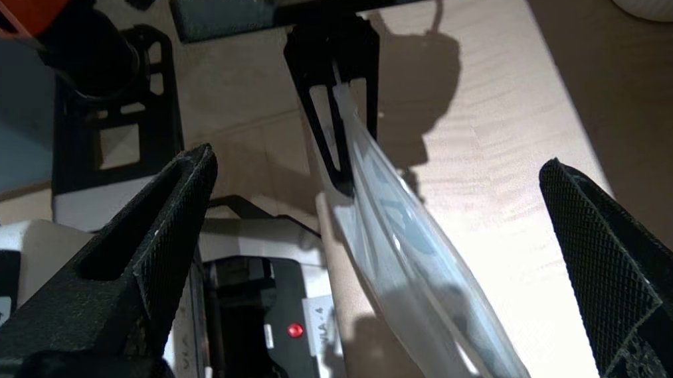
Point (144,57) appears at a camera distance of 21.8 inches.
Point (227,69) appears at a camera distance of 52.5 inches.
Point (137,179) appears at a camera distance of 19.6 inches.
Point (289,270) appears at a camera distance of 33.0 inches.
